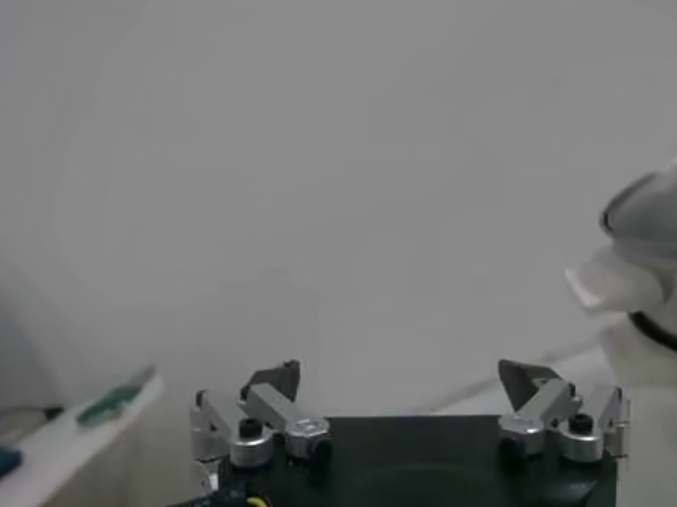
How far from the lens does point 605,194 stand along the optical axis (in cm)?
59.2

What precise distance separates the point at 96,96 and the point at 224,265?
277mm

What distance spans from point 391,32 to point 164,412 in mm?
608

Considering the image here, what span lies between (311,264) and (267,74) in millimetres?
247

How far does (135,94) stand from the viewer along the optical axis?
26.13 inches

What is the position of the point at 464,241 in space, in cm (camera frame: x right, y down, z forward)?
(16.2, -1.6, 63.1)

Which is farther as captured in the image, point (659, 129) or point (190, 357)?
point (190, 357)

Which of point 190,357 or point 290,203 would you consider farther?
point 190,357

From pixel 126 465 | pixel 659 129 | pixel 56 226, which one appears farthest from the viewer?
pixel 126 465

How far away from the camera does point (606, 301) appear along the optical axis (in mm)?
304

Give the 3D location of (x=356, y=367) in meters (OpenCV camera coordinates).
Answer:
(0.026, 0.156, 0.684)

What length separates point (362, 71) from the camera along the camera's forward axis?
61.3cm

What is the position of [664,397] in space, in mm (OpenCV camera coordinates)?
(327, 145, 474)

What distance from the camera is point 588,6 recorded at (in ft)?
1.83

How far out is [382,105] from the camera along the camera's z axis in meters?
0.62

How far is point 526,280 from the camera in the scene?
627 mm

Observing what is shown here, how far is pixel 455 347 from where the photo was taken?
0.66 m

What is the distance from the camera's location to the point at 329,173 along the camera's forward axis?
64.2 cm

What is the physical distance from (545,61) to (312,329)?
1.475 feet

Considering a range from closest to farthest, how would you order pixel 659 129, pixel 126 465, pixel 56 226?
pixel 659 129, pixel 56 226, pixel 126 465

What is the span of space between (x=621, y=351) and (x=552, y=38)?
0.40m

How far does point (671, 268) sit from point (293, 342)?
50.3 cm

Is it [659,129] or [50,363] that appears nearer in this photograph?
[659,129]
